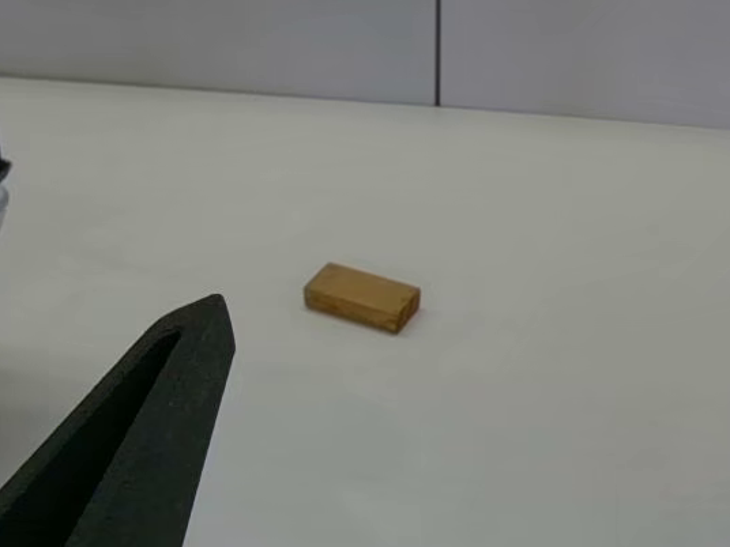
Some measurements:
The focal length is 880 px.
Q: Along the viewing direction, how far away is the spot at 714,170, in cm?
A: 61.3
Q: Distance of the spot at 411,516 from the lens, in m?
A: 0.371
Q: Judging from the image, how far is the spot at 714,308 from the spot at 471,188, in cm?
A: 19.0
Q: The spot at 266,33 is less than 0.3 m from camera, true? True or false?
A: False.
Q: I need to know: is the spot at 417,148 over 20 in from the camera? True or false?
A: True.
